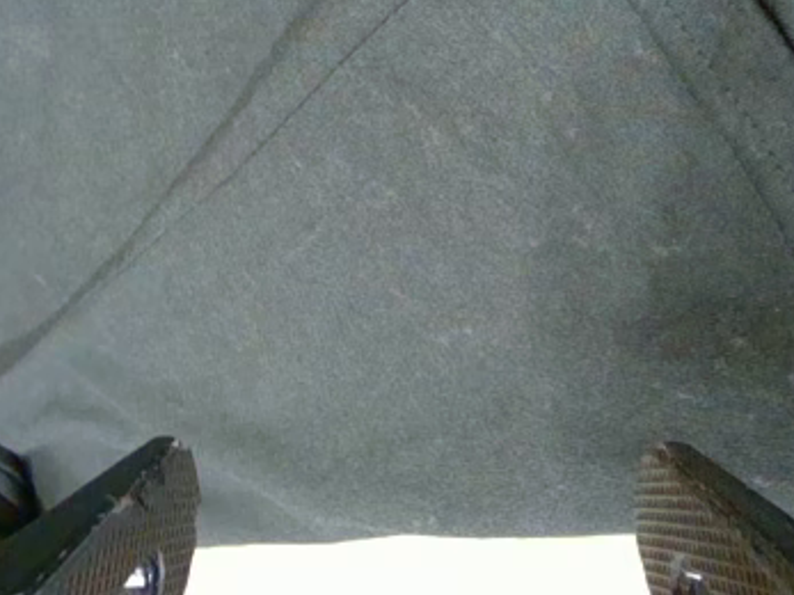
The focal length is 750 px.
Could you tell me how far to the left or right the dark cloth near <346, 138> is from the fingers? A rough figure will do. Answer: 0.02m left
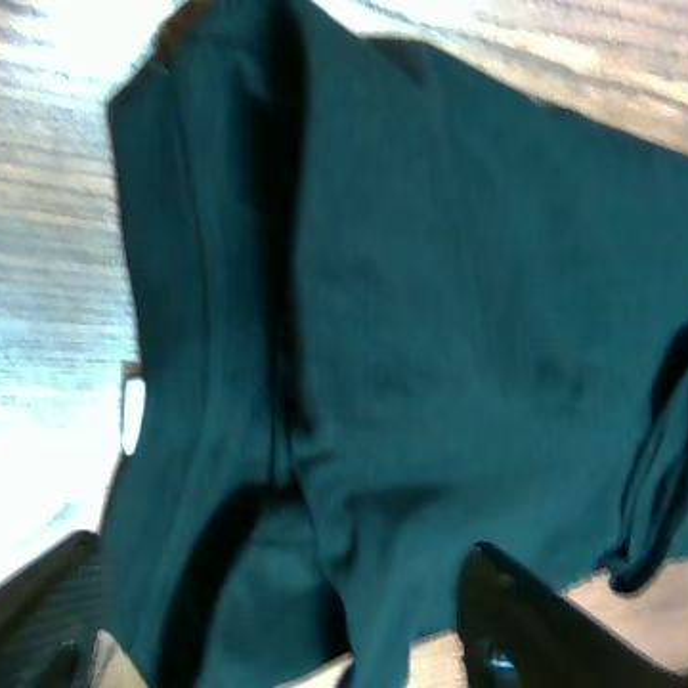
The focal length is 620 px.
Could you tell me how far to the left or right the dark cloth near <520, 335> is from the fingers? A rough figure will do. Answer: 0.08m right
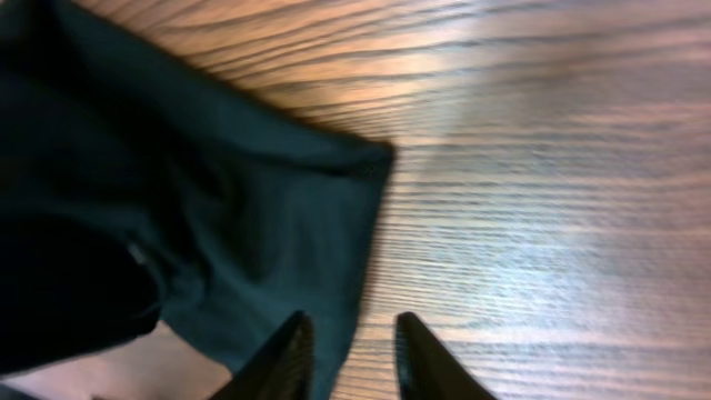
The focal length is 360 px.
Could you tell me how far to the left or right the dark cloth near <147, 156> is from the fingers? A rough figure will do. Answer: 0.12m left
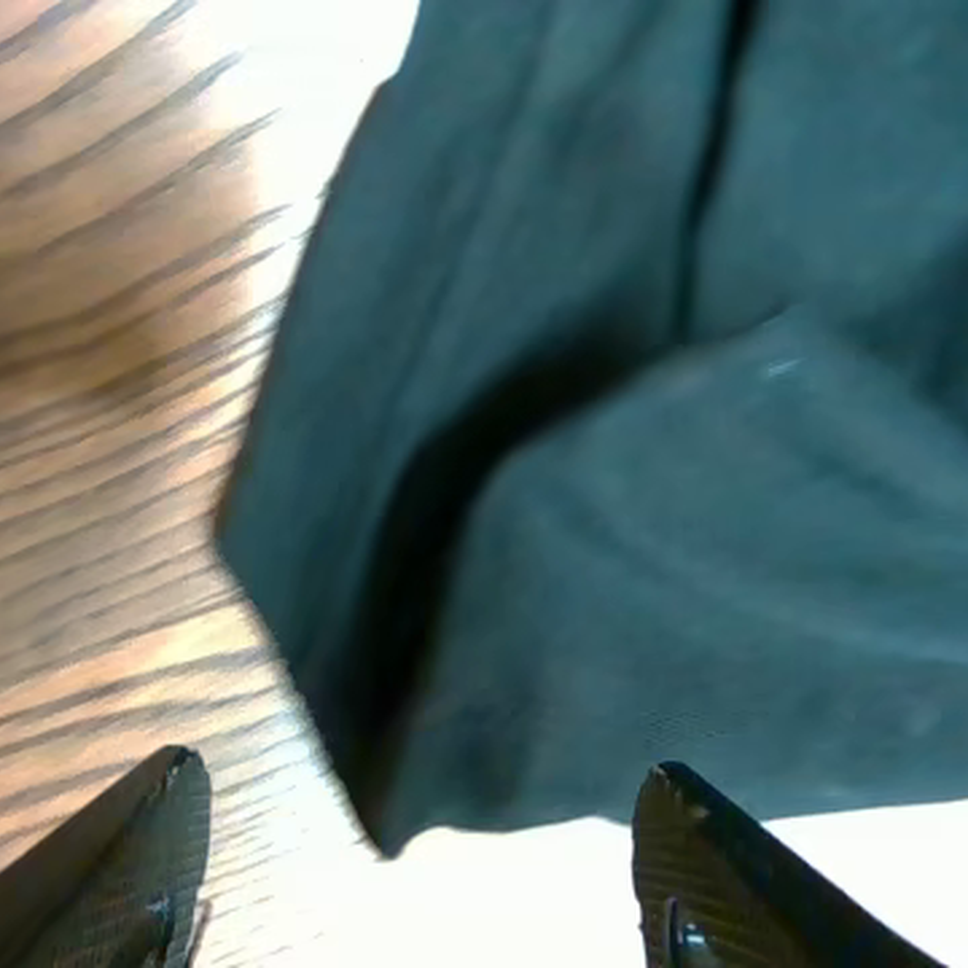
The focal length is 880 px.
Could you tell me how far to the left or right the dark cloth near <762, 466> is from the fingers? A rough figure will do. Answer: 0.06m right
